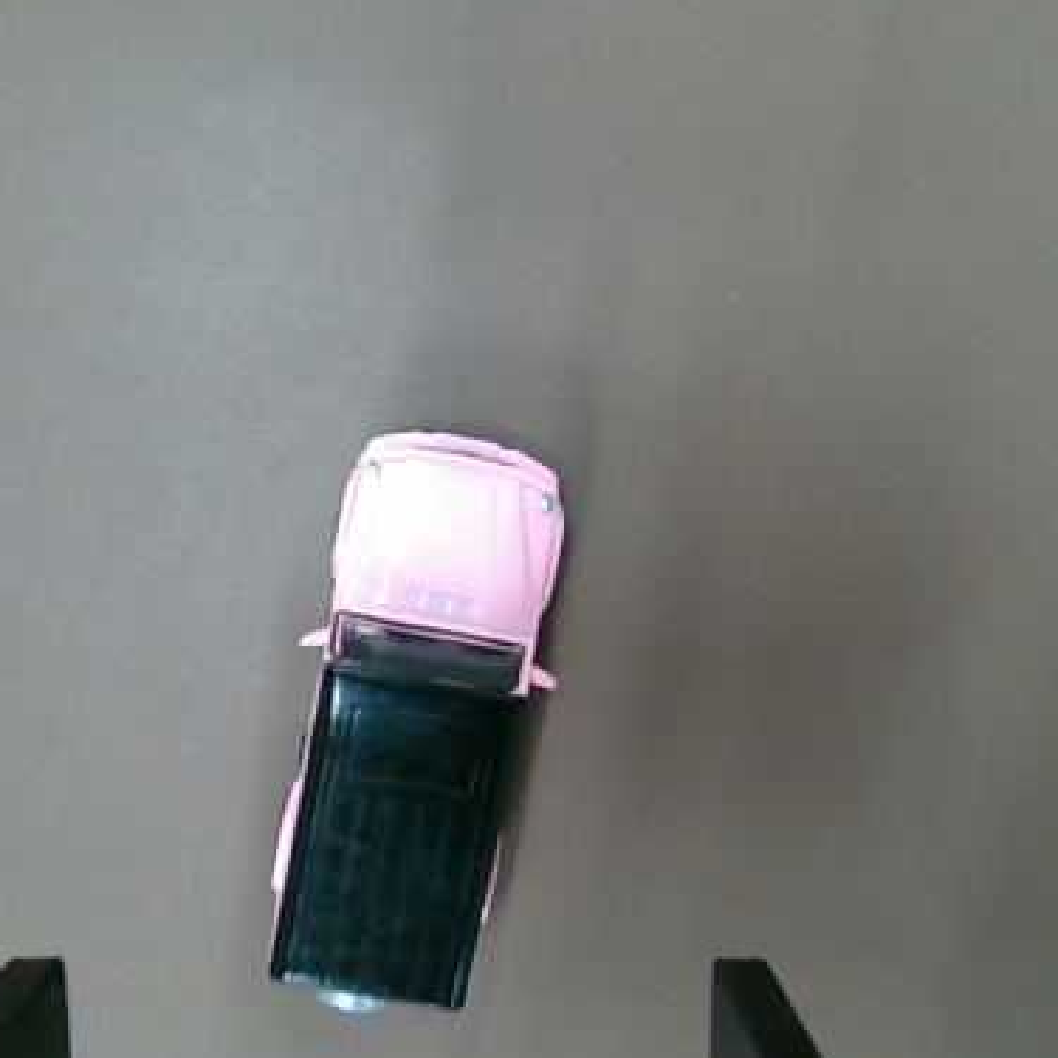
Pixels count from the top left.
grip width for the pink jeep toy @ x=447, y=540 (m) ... 0.044
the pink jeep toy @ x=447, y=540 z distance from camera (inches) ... 9.7
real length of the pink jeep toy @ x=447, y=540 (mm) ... 130
